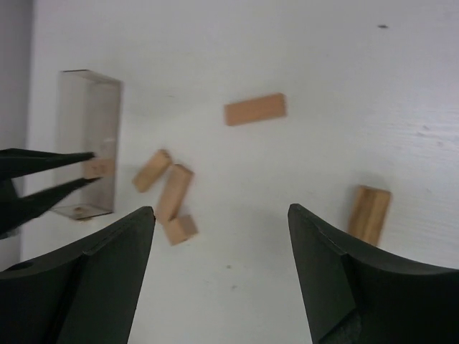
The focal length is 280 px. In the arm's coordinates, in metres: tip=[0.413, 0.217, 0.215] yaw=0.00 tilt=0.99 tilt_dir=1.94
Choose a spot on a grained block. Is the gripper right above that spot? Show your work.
Grained block: at (371, 202)
Where the gripper would land: (309, 192)
Error right in the picture ≈ 0.065 m
Error up in the picture ≈ -0.006 m
Picture right, in the arm's axes = (cos(yaw), sin(yaw)) = (cos(0.00), sin(0.00)) = (1.000, 0.000)
Picture up, in the arm's axes = (-sin(yaw), cos(yaw)) = (0.000, 1.000)
Move = error right × picture right + error up × picture up = 0.065 × (1.000, 0.000) + (-0.006) × (0.000, 1.000) = (0.065, -0.006) m
Goal = tip + move = (0.413, 0.217) + (0.065, -0.006) = (0.478, 0.211) m
Distance to move = √(0.065² + (-0.006)²) = 0.065 m
Lined up (within 0.02 m)? 0.065 ≥ 0.02, so no
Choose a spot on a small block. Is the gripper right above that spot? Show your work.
Small block: at (265, 107)
Where the gripper would land: (309, 192)
Error right in the picture ≈ -0.043 m
Error up in the picture ≈ 0.097 m
Picture right, in the arm's axes = (cos(yaw), sin(yaw)) = (cos(0.00), sin(0.00)) = (1.000, 0.000)
Picture up, in the arm's axes = (-sin(yaw), cos(yaw)) = (0.000, 1.000)
Move = error right × picture right + error up × picture up = -0.043 × (1.000, 0.000) + 0.097 × (0.000, 1.000) = (-0.043, 0.097) m
Goal = tip + move = (0.413, 0.217) + (-0.043, 0.097) = (0.370, 0.314) m
Distance to move = √((-0.043)² + 0.097²) = 0.106 m
Lined up (within 0.02 m)? 0.106 ≥ 0.02, so no
